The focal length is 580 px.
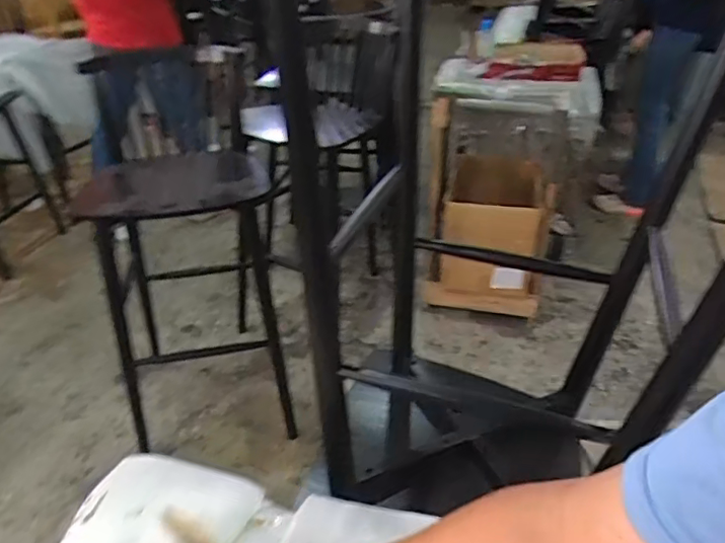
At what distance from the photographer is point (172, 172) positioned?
53.67 inches

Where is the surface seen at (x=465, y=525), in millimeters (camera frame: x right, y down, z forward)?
(67, 164, 377)

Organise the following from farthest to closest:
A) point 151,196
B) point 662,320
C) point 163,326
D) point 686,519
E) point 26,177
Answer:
point 26,177 → point 163,326 → point 662,320 → point 151,196 → point 686,519

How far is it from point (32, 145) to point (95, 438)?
4.367 feet

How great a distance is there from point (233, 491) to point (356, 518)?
0.159m

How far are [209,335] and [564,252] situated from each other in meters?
1.482

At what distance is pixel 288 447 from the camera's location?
1.697 metres

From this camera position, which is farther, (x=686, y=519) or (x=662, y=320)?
(x=662, y=320)

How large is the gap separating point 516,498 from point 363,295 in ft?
6.268

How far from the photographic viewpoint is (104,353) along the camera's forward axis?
2169 millimetres

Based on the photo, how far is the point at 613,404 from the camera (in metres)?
1.768

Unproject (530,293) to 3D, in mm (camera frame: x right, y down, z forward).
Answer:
(606, 78, 2105)

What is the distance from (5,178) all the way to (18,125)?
0.957 ft

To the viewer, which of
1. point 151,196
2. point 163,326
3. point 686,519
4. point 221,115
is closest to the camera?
point 686,519

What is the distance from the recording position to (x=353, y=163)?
2426 millimetres

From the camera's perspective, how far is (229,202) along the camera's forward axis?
4.388ft

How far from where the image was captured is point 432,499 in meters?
0.888

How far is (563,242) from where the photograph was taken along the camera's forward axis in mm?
2461

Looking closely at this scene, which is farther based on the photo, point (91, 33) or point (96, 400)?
point (91, 33)

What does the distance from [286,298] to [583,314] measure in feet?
3.644

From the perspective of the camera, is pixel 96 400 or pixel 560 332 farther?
pixel 560 332

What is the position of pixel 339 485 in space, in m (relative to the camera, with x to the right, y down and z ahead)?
(-0.034, 0.312, 0.850)

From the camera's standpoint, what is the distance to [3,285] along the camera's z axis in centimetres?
229.1
